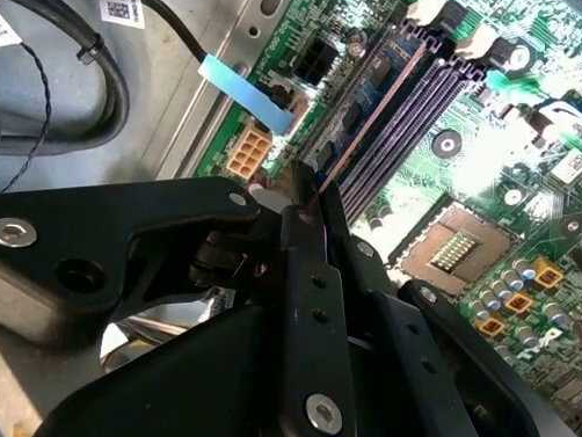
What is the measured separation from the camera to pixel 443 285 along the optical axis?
0.714ft

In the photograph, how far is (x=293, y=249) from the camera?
10.3 cm

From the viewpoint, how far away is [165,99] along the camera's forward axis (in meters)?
0.183

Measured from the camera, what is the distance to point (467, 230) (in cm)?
20.2

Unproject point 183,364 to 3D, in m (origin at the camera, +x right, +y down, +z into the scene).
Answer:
(-0.016, 0.022, 0.069)

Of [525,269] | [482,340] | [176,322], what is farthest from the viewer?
[176,322]

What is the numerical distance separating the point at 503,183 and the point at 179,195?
146 mm

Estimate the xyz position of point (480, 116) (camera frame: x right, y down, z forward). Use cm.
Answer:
(7.3, -3.9, 17.5)

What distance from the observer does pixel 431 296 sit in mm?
118

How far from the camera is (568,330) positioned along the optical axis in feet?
0.789

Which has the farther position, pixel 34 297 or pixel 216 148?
pixel 216 148

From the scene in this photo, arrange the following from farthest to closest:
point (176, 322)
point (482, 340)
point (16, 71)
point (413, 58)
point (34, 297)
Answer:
point (176, 322) > point (16, 71) > point (413, 58) > point (482, 340) > point (34, 297)

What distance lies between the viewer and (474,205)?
19.7 cm

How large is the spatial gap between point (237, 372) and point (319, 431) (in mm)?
17

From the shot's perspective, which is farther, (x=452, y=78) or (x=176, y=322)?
(x=176, y=322)

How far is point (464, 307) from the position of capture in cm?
22.9

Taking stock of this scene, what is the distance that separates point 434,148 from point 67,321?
0.153m

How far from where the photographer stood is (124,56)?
0.570 ft

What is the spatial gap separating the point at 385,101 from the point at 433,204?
55 millimetres

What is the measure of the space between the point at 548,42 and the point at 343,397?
15.3 centimetres

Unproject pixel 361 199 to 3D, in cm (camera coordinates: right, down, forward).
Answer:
(2.9, -0.8, 18.7)

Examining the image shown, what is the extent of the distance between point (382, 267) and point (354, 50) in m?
0.076

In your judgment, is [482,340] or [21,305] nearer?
[21,305]
